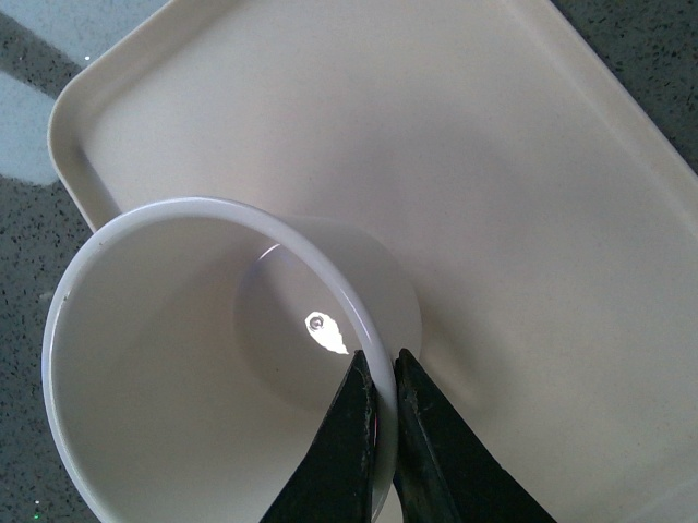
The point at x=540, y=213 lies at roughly 181 mm from the camera.
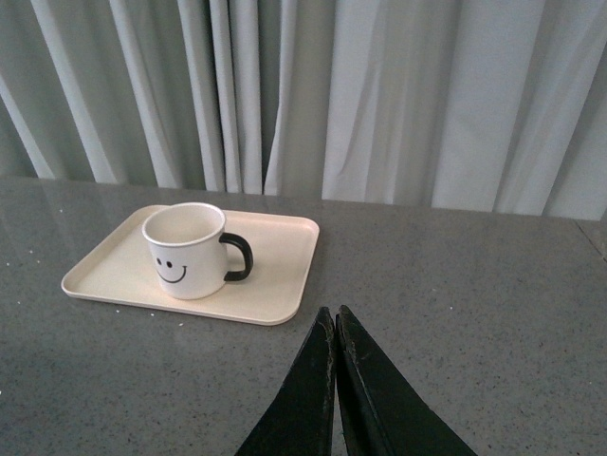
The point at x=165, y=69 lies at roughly 619 mm from the camera.
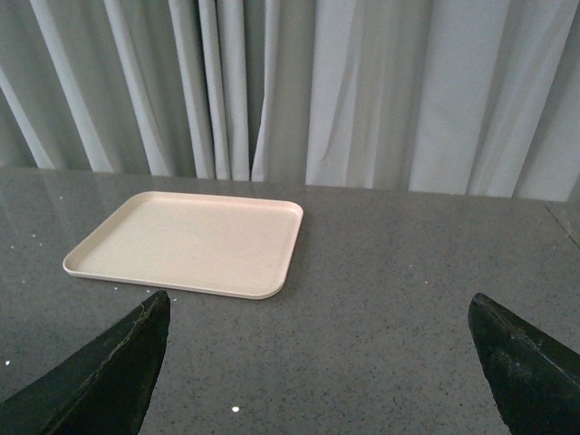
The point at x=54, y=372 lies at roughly 68 mm from the camera.
